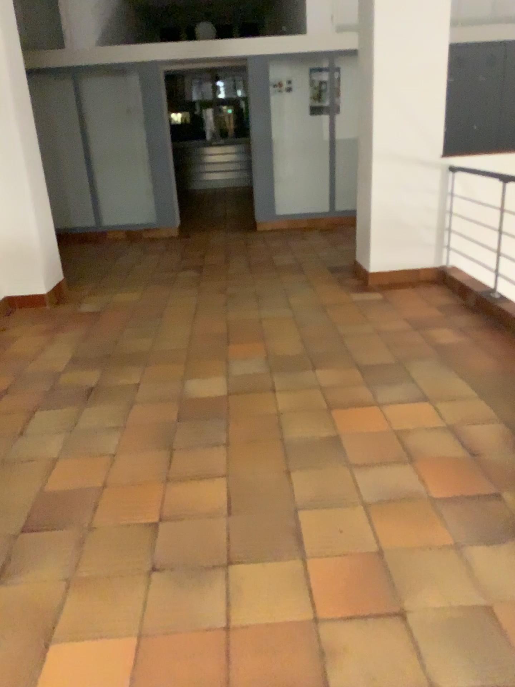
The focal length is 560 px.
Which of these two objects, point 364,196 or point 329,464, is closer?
point 329,464

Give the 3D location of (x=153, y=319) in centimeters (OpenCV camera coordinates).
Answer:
(-78, -13, 427)

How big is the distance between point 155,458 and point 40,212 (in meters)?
3.03

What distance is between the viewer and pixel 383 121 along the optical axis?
4449mm

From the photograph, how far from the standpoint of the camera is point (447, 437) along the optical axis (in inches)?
97.7

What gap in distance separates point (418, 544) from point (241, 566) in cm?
59

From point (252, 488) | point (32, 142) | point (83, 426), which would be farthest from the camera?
point (32, 142)

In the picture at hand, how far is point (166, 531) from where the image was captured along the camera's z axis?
201cm

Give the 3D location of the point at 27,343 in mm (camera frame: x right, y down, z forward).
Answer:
(-1613, 53, 3959)

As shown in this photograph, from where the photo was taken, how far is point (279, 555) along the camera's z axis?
1.87 metres

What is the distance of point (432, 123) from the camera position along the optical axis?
4.48 meters

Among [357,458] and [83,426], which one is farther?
[83,426]

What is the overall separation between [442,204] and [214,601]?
3.95 meters

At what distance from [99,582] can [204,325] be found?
8.05ft

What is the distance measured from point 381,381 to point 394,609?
156cm

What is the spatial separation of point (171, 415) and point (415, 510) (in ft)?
4.28

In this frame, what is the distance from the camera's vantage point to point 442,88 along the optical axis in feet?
14.6

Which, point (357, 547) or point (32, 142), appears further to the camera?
point (32, 142)

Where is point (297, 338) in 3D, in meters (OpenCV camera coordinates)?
(0.28, 0.01, 3.76)

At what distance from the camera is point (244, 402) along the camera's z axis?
293 cm

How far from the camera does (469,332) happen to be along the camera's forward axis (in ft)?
12.0

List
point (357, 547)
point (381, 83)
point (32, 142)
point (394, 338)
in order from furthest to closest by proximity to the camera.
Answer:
point (32, 142) → point (381, 83) → point (394, 338) → point (357, 547)

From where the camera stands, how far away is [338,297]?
4.57m
